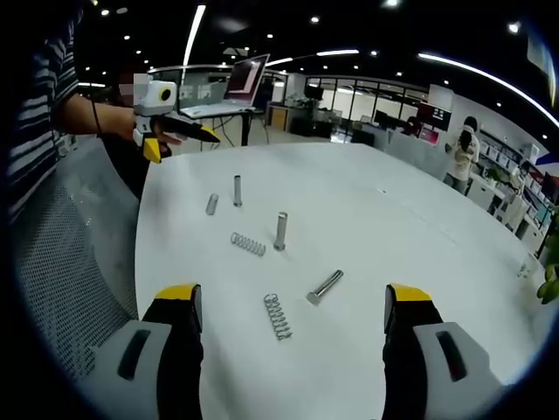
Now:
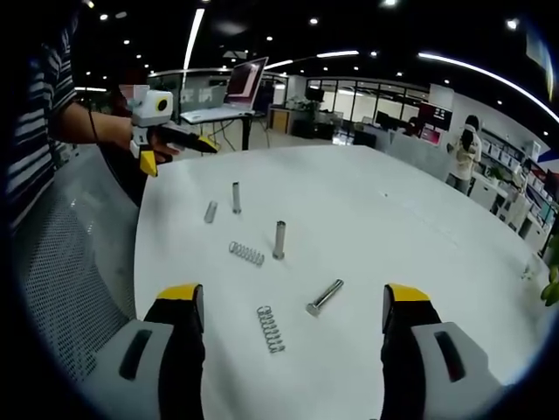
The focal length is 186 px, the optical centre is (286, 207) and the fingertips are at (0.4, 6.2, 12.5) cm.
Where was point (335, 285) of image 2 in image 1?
[335, 276]
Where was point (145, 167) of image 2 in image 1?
[148, 154]
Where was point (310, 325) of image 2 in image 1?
[311, 315]
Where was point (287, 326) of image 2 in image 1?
[292, 315]
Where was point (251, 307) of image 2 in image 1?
[257, 297]
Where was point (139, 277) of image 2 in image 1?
[139, 271]
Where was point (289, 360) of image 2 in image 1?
[292, 350]
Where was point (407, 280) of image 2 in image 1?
[407, 279]
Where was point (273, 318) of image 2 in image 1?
[280, 306]
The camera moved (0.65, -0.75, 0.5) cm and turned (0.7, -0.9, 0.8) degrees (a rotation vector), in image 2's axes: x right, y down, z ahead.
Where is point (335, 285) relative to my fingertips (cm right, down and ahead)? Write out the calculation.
Match in image 1: (335, 276)
Lens distortion: small
Without the rotation = (335, 276) rotated by (-0.7, 0.9, -0.8) degrees = (339, 278)
Shift in y = 278 − 285 = -7 px, too small to triangulate
Depth by eye ≈ 21.4 cm
Right of the camera ≈ 6.1 cm
Down from the camera ≈ 9.9 cm
Offset = (right, down, depth) − fingertips = (6.1, 9.9, 21.4) − (0.4, 6.2, 12.5) = (5.7, 3.7, 8.9) cm
Is that point where the fingertips would close? no
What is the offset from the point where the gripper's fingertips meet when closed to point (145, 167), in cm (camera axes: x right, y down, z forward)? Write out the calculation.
Match in image 1: (148, 154)
Lens distortion: too large to triangulate
Depth by eye ≈ 20.9 cm
Right of the camera ≈ -20.7 cm
Down from the camera ≈ -5.8 cm
Offset = (right, down, depth) − fingertips = (-20.7, -5.8, 20.9) − (0.4, 6.2, 12.5) = (-21.1, -12.0, 8.4) cm
Is that point where the fingertips would close? no
